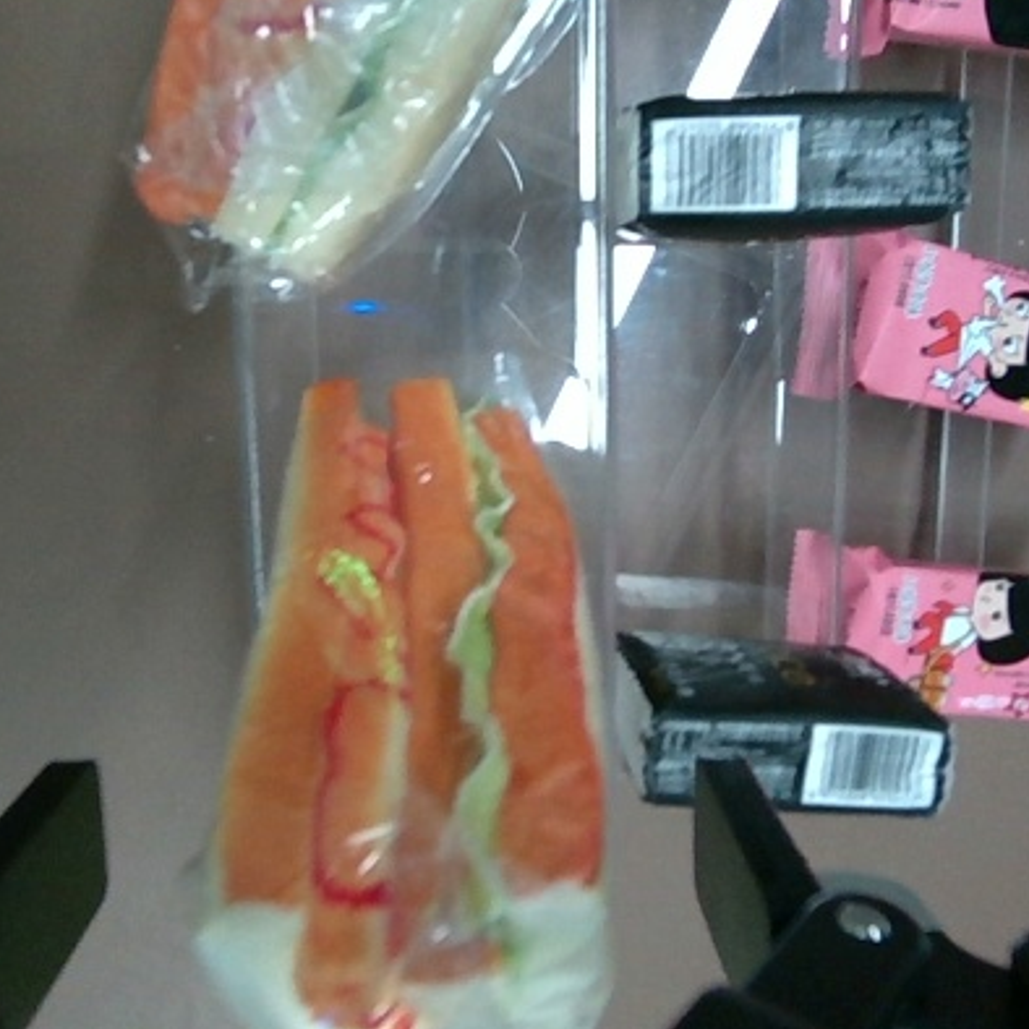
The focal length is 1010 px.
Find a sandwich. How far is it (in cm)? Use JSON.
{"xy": [411, 826], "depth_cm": 11.7}
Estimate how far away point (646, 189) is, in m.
0.213
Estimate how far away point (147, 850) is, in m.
0.373
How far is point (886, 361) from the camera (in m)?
0.302
